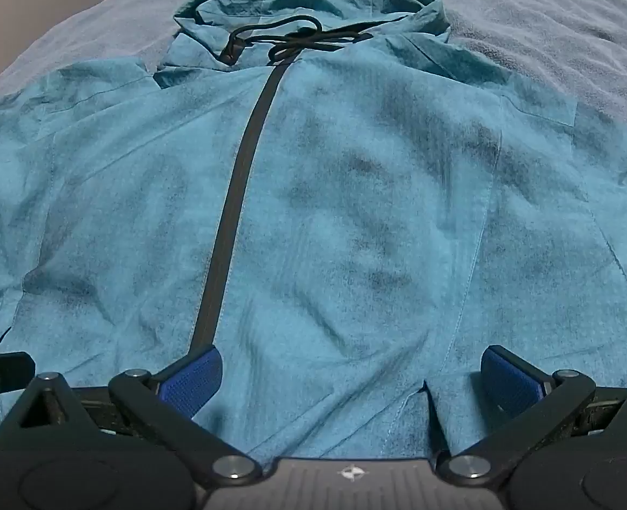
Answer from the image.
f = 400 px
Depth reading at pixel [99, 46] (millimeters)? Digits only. 473
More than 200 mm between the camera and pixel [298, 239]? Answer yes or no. yes
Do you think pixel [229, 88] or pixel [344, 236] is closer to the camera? pixel [344, 236]
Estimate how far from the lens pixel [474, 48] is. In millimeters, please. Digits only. 392
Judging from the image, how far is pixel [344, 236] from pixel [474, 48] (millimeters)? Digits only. 311
